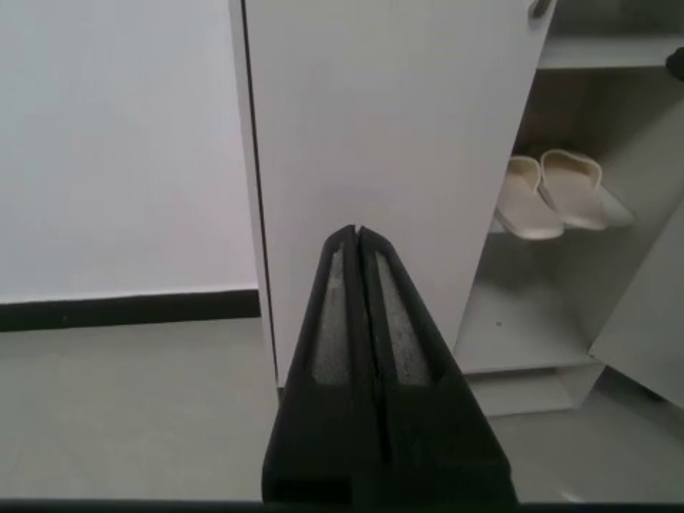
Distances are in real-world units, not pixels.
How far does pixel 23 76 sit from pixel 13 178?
0.601ft

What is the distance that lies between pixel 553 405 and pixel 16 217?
1.027 meters

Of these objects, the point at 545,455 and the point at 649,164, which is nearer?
the point at 649,164

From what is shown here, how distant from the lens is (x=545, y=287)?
0.899 meters

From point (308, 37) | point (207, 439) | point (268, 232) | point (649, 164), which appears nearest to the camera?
point (308, 37)

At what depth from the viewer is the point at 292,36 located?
0.390m

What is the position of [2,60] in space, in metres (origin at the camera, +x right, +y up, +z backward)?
(-0.491, 0.283, -0.648)

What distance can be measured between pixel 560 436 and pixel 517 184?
1.529ft

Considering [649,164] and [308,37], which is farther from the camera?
[649,164]

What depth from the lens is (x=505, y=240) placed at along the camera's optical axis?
3.173 ft

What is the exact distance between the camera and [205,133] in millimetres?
752

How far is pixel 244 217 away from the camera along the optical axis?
0.854 metres

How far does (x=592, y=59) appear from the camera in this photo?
0.529 meters

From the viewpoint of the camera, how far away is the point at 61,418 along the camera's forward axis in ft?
2.681

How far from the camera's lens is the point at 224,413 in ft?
2.753

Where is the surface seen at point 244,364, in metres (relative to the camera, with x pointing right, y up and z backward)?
(-0.195, -0.214, -0.915)

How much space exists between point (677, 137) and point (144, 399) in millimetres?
935

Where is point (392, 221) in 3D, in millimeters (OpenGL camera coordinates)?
(56, 39, -531)

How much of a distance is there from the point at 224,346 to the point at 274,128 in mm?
615

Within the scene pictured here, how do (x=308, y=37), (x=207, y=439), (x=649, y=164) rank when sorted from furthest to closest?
(x=207, y=439), (x=649, y=164), (x=308, y=37)

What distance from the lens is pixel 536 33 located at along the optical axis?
0.424 m

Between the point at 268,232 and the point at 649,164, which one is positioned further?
the point at 649,164

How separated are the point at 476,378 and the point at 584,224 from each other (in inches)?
14.17
